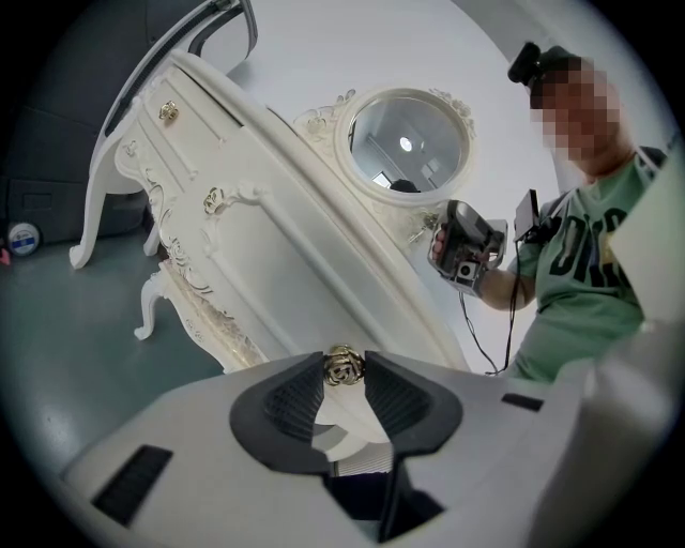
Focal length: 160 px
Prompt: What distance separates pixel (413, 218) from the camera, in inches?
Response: About 20.3 in.

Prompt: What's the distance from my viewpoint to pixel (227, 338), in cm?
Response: About 30.1 cm.

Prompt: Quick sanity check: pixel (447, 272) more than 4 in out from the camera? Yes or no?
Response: Yes.

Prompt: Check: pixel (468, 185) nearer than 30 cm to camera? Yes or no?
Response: No.

